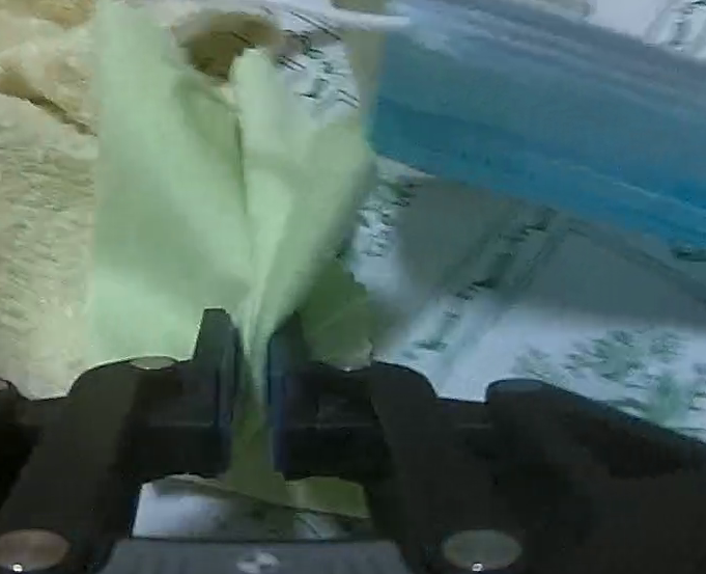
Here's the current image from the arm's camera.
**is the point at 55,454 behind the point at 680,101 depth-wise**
no

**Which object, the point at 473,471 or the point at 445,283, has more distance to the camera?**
point at 445,283

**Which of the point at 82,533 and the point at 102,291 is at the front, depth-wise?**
point at 82,533

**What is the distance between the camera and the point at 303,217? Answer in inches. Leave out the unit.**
6.2

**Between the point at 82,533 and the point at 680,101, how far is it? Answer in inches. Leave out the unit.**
4.7

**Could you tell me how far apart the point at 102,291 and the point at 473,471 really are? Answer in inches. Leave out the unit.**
4.4

